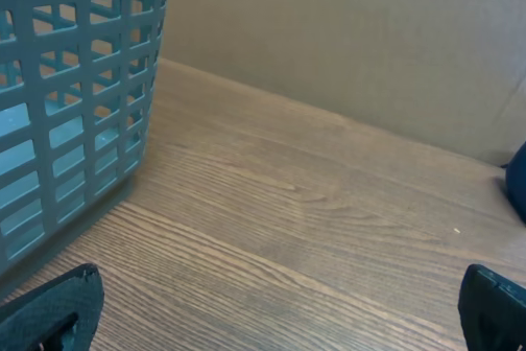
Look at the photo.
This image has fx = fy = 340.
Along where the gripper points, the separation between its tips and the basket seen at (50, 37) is 11.2cm.
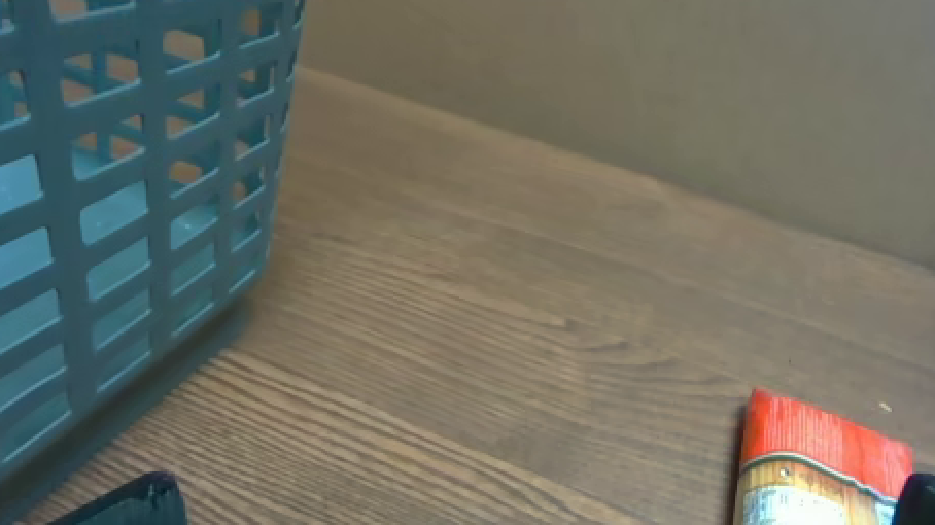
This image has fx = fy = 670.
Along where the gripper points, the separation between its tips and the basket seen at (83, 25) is 11.2cm.
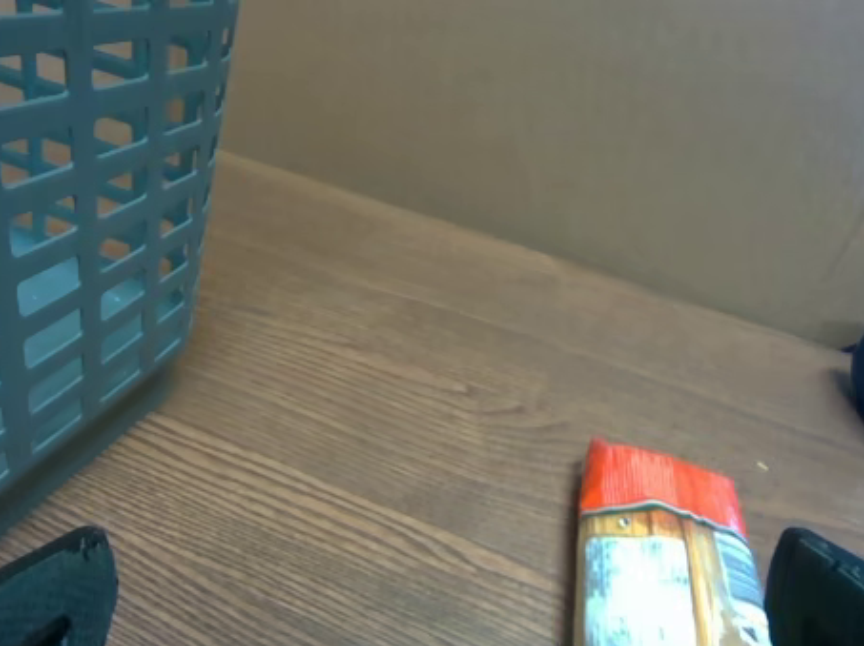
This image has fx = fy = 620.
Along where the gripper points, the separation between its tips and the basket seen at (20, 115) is 11.2cm.
